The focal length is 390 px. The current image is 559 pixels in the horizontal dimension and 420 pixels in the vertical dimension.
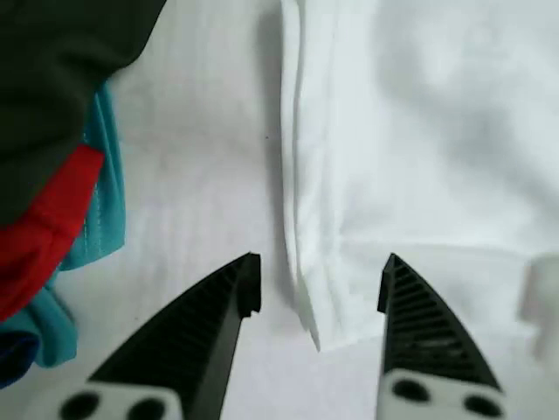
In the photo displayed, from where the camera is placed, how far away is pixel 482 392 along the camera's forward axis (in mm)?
76

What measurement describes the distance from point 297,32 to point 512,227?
126mm

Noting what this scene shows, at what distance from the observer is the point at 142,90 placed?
0.530ft

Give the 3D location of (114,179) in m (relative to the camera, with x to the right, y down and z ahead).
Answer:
(-0.069, -0.013, 0.166)

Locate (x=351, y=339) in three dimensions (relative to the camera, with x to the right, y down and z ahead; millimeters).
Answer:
(35, 63, 191)

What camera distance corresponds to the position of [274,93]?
16.2 cm

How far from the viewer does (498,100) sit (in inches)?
6.43

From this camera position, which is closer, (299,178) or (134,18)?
(134,18)

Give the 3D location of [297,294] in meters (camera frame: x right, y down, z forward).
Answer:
(0.009, 0.040, 0.186)

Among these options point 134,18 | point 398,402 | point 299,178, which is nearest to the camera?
point 398,402

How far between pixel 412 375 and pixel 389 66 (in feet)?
0.401

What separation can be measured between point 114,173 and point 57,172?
0.025 metres

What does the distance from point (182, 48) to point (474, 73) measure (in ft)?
0.387

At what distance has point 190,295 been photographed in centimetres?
10.7

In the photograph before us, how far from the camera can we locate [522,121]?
165 mm

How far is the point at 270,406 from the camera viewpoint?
0.658ft

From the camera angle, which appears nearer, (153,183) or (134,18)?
(134,18)

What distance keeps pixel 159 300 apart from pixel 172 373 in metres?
0.109

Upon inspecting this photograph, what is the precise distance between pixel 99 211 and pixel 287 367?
115mm

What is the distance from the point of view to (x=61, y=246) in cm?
15.1

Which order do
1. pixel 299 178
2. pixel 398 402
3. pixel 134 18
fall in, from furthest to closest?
1. pixel 299 178
2. pixel 134 18
3. pixel 398 402

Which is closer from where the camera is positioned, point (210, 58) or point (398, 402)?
point (398, 402)

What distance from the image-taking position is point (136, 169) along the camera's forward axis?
17.0 centimetres
